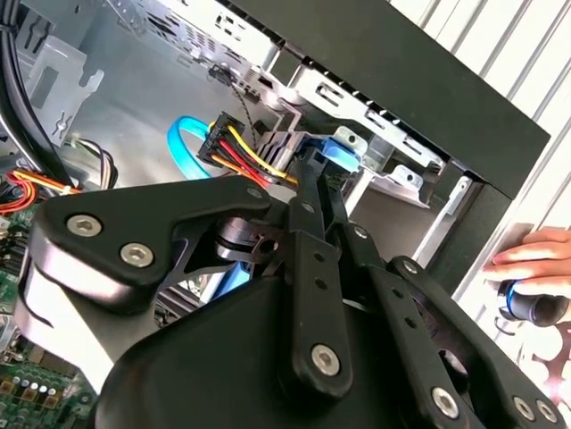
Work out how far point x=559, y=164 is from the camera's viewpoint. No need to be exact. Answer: I'd estimate 38 centimetres.
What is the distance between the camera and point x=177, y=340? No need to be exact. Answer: It's roughly 6 centimetres from the lens.
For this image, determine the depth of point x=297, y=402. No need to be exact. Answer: Its depth is about 6 centimetres.
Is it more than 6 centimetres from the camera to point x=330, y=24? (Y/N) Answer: Y
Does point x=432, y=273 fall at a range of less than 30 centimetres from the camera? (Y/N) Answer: Y
